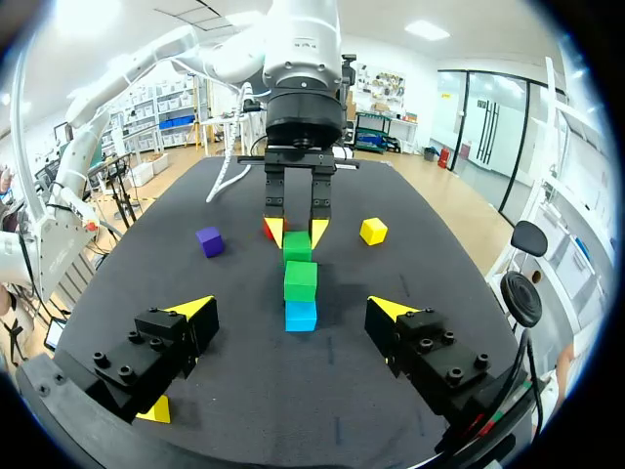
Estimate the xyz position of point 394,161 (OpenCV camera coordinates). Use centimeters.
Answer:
(167.5, -116.6, 326.3)

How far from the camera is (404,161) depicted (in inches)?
132.26

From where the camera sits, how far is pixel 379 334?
0.083m

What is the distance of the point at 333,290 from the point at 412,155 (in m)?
4.610

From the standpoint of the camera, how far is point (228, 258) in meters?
0.283

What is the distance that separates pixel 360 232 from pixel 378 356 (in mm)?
208

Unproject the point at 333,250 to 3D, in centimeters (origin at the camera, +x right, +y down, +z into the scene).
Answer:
(5.1, 3.5, 30.8)

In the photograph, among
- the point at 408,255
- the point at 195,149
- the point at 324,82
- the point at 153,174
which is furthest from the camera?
the point at 195,149

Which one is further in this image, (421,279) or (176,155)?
(176,155)

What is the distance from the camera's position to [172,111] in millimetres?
3360

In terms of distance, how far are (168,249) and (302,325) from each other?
24.3 cm

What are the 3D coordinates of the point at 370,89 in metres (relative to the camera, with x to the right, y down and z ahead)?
(1.497, -2.908, 3.454)

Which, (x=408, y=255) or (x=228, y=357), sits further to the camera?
(x=408, y=255)

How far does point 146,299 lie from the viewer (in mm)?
206

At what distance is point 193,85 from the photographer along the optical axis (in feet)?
9.713

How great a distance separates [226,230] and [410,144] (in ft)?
15.607

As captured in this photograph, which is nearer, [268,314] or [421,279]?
[268,314]

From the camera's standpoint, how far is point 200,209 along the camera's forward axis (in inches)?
15.17

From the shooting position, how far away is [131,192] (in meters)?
2.035

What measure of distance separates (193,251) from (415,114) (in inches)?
198.58

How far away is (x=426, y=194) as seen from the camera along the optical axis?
7.487 feet

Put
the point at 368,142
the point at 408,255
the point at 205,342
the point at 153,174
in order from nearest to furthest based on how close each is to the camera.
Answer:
the point at 205,342 → the point at 408,255 → the point at 153,174 → the point at 368,142

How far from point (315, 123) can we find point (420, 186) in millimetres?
2928
